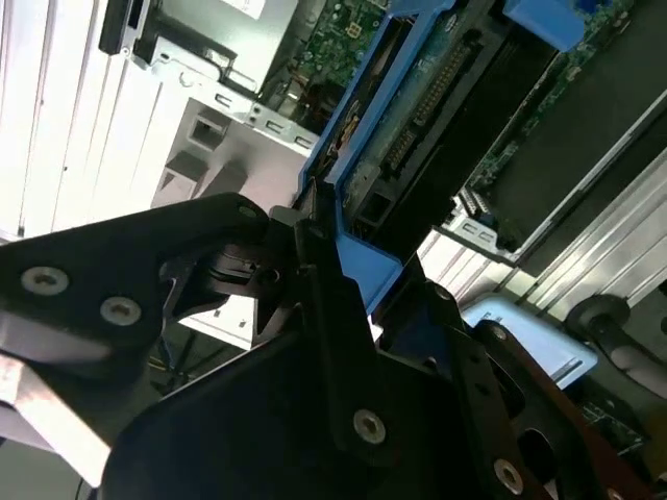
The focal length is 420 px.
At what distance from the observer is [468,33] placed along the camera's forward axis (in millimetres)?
107

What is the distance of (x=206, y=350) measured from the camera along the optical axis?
1683 millimetres

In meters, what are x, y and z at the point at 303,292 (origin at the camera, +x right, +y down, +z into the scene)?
(-0.006, 0.010, 0.091)

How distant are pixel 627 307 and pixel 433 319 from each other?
1.918ft

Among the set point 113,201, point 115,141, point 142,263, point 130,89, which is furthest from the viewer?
point 113,201

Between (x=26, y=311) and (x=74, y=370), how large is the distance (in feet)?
0.037

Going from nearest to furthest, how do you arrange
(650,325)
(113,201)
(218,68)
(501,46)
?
(501,46), (218,68), (113,201), (650,325)

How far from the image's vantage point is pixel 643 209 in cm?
48.9

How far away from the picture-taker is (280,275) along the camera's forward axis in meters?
0.116

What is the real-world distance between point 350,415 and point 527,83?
0.095 metres

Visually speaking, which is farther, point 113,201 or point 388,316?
point 113,201

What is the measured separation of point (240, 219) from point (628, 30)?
0.416 m

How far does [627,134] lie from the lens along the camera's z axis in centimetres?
27.8

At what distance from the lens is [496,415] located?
79 millimetres

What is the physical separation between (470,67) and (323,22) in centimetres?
32.0

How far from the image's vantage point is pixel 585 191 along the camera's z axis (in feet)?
0.982

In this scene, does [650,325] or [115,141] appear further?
[650,325]

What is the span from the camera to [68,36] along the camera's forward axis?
0.421 meters

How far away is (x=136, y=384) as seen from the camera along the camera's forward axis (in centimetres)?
6.6

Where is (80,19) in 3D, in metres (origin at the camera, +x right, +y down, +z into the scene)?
(-0.253, -0.231, 0.412)

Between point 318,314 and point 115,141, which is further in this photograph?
point 115,141

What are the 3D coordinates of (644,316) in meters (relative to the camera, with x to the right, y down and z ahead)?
(1.099, 0.239, 1.435)

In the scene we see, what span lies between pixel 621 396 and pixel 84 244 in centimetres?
228.1
